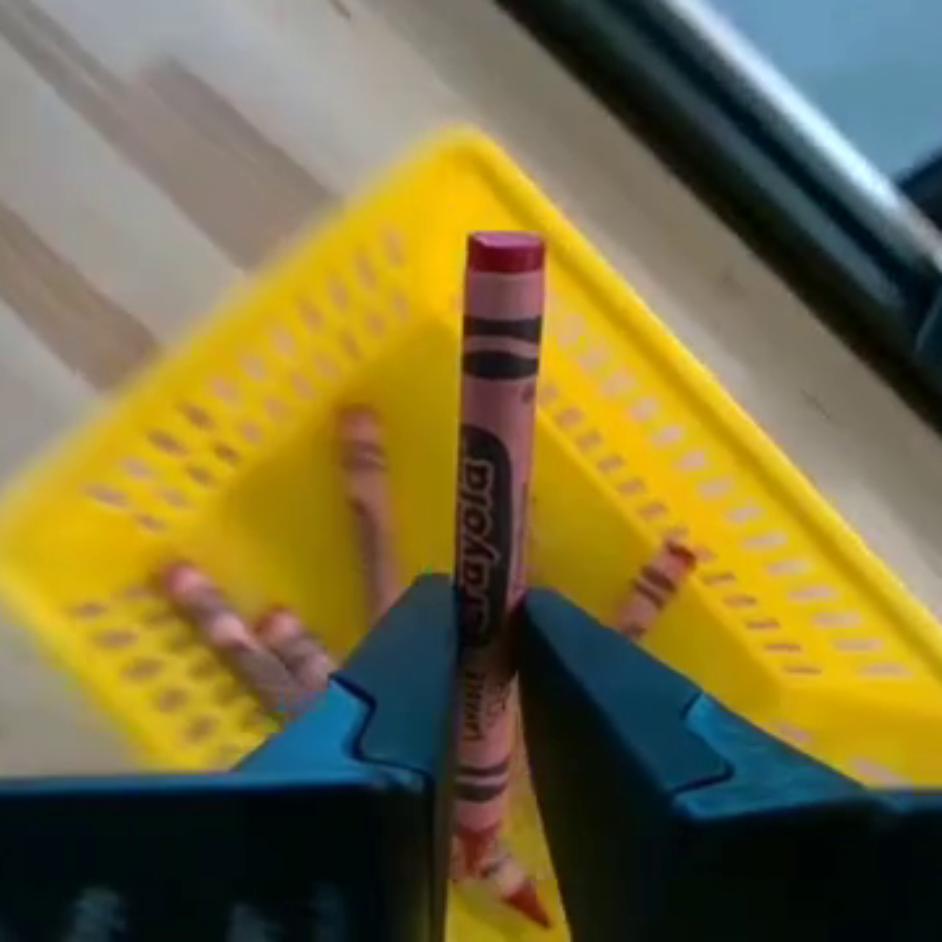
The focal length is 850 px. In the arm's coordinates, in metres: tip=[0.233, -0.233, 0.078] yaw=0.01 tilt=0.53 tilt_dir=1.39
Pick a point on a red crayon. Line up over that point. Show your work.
Red crayon: pixel (488, 430)
Spot straight below the gripper: (430, 613)
Offset right in the image ~ -0.007 m, ignoring height (the point only appears right of the landing spot because of the viewpoint)
Offset up in the image ~ 0.019 m
Image right, in the arm's axes = (cos(yaw), sin(yaw)) = (cos(0.01), sin(0.01)) = (1.000, 0.010)
Image up, in the arm's axes = (-sin(yaw), cos(yaw)) = (-0.010, 1.000)
Move = offset right * image right + offset up * image up = -0.007 * (1.000, 0.010) + 0.019 * (-0.010, 1.000) = (-0.007, 0.019) m
Goal = tip + move = (0.233, -0.233) + (-0.007, 0.019) = (0.226, -0.214) m
Length of the move = sqrt((-0.007)**2 + 0.019**2) = 0.02025 m
Already lined up (within 0.02 m)? 0.02025 >= 0.02, so no
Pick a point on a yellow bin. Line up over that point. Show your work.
Yellow bin: pixel (699, 566)
Spot straight below the gripper: (430, 613)
Offset right in the image ~ 0.059 m
Offset up in the image ~ 0.010 m
Image right, in the arm's axes = (cos(yaw), sin(yaw)) = (cos(0.01), sin(0.01)) = (1.000, 0.010)
Image up, in the arm's axes = (-sin(yaw), cos(yaw)) = (-0.010, 1.000)
Move = offset right * image right + offset up * image up = 0.059 * (1.000, 0.010) + 0.010 * (-0.010, 1.000) = (0.059, 0.011) m
Goal = tip + move = (0.233, -0.233) + (0.059, 0.011) = (0.292, -0.222) m
Length of the move = sqrt(0.059**2 + 0.011**2) = 0.060 m
Already lined up (within 0.02 m)? 0.060 >= 0.02, so no
